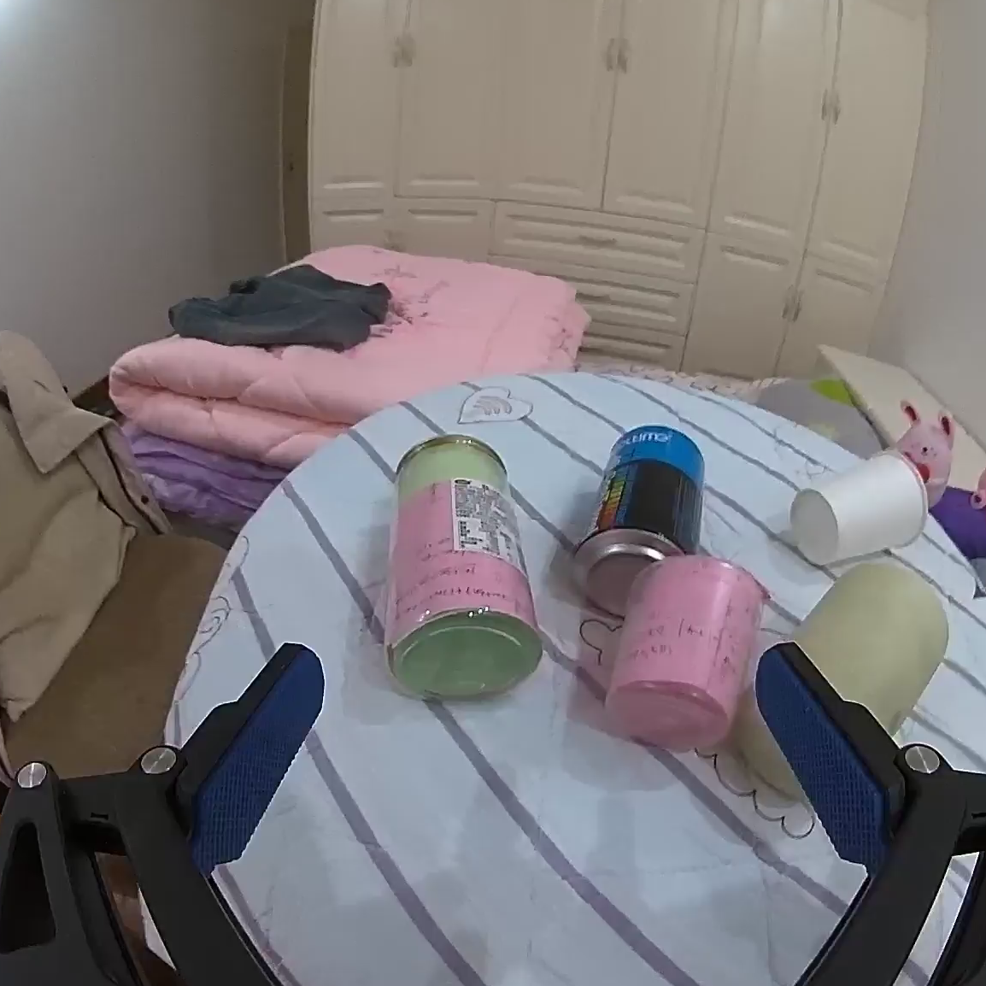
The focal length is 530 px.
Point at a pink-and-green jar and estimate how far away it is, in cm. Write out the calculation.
Pixel: (463, 566)
Endpoints: (387, 579), (523, 557)
Apparent size = √((523 − 387)² + (579 − 557)²) = 138 px
Real size ≈ 5.9 cm
Depth = focal length × real size / apparent size = 530 × 5.9 / 138 = 22.7 cm
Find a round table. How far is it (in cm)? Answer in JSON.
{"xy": [514, 900], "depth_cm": 15.0}
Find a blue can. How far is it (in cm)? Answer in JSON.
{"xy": [647, 506], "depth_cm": 25.8}
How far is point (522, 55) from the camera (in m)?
1.38
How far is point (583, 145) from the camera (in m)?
1.56
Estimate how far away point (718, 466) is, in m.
0.40
